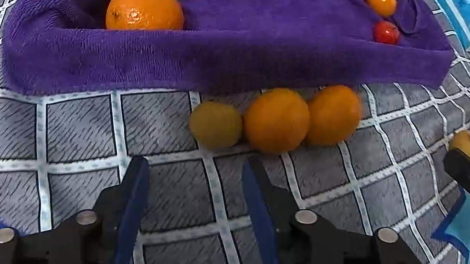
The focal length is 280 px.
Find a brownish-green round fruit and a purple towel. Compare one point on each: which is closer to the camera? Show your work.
Brownish-green round fruit: at (216, 124), depth ≈ 13.0 cm
Purple towel: at (267, 20), depth ≈ 18.9 cm
Comparison: 13.0 < 18.9
Closer: brownish-green round fruit
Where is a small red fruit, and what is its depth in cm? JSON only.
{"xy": [385, 30], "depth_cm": 19.6}
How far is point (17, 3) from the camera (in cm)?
11.4
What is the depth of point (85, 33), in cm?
11.8
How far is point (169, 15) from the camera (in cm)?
14.0
